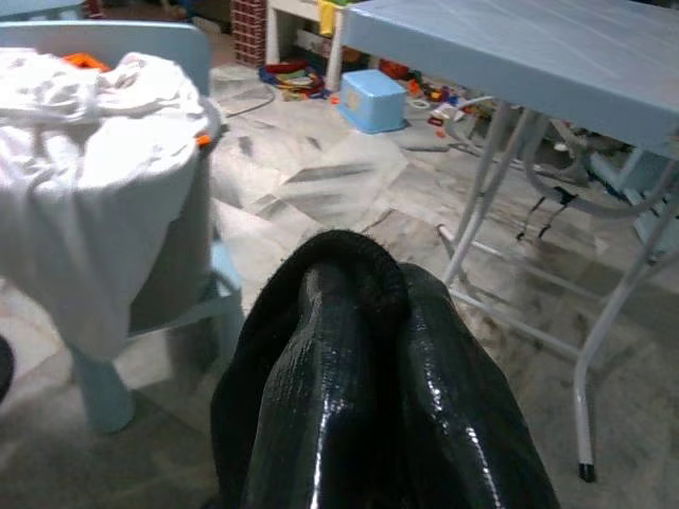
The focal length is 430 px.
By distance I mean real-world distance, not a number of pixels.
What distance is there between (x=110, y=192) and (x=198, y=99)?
248 mm

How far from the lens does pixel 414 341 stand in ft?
0.214

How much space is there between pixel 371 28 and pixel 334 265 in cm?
49.0

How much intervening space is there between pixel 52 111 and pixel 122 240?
0.506 ft

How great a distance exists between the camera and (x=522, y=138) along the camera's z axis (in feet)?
2.959

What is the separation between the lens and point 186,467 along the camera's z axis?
2.685 ft

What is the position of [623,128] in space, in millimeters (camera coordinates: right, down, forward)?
(274, -123, 424)

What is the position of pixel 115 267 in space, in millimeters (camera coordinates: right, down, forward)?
(-268, 16, 507)

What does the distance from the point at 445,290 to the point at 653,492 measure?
1.100m

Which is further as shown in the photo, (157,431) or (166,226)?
(157,431)

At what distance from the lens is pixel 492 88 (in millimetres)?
468

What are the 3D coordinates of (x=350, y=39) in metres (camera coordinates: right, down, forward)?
(0.008, -0.256, 0.516)

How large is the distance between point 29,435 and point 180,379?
0.282 metres

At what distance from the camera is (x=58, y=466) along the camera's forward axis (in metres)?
0.802

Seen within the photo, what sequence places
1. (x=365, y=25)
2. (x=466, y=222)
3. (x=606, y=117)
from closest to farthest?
(x=606, y=117), (x=365, y=25), (x=466, y=222)

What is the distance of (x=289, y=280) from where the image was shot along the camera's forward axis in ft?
0.319

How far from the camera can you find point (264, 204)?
1399 millimetres

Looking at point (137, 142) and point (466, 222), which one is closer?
point (137, 142)

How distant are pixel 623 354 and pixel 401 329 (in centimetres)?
131.1

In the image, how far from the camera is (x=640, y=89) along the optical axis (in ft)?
1.384

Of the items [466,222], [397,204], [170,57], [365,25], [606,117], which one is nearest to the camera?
[606,117]

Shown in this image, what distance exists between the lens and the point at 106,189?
452mm

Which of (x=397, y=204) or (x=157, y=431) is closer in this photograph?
(x=157, y=431)
